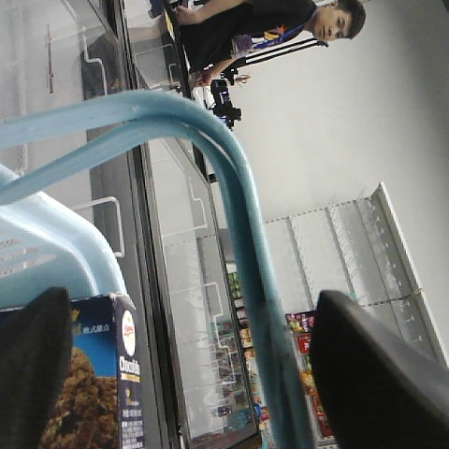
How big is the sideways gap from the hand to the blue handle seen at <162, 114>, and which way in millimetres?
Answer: left: 10mm
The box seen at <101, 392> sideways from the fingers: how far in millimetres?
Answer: left: 43mm
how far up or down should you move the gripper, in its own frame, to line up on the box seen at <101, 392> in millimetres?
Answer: down: 88mm
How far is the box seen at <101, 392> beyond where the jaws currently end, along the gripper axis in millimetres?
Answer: about 67mm
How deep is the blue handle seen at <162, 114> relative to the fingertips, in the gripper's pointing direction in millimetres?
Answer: about 42mm
